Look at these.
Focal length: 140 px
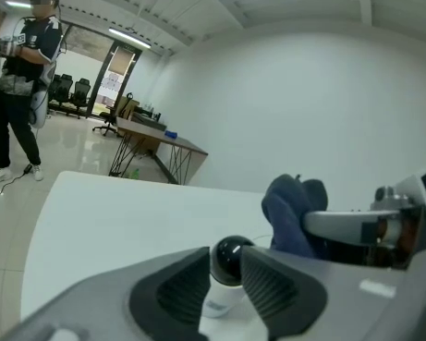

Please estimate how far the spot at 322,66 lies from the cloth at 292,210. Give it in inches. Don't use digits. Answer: Sixty inches
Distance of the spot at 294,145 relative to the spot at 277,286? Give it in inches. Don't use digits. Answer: Forty-five inches
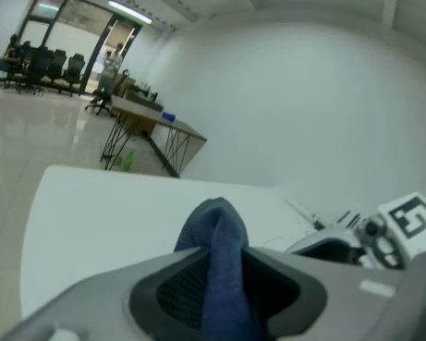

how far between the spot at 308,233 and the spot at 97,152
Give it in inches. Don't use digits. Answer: Eighty-eight inches
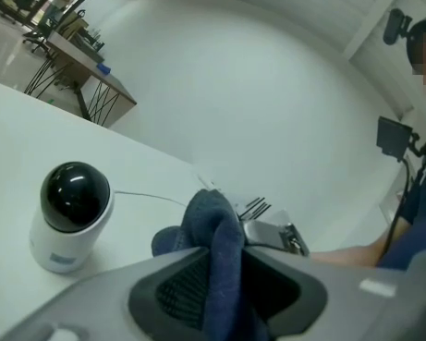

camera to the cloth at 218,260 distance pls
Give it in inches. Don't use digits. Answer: Three inches
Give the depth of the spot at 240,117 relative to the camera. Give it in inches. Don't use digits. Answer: Forty-two inches
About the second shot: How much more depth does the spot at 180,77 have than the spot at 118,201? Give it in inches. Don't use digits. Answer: Seventy-seven inches
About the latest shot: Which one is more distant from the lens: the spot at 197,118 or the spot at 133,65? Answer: The spot at 133,65
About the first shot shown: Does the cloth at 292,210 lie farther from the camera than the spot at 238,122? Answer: No
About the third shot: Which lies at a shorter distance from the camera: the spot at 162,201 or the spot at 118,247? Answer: The spot at 118,247
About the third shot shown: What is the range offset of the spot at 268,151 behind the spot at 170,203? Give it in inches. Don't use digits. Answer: Twenty-four inches
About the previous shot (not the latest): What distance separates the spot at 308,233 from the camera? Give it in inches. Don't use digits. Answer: Twenty-one inches
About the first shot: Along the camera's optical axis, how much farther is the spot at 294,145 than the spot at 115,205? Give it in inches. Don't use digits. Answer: Thirty inches
